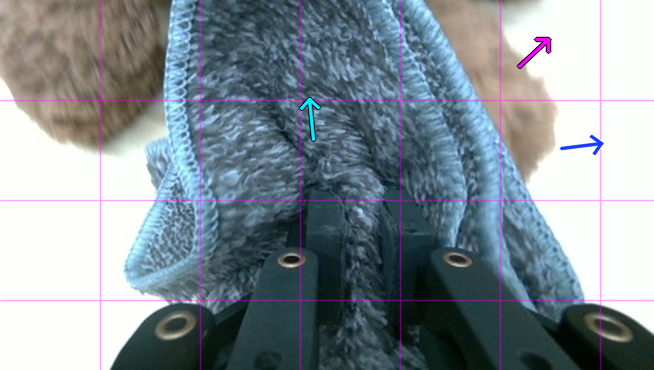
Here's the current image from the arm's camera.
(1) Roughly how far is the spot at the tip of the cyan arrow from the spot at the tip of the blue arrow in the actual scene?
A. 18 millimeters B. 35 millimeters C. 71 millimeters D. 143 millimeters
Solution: D
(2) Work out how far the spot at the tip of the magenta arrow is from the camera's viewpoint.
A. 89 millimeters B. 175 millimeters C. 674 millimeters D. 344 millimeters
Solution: B
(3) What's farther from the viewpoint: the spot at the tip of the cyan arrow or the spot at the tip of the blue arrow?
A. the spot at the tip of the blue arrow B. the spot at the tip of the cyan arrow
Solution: A
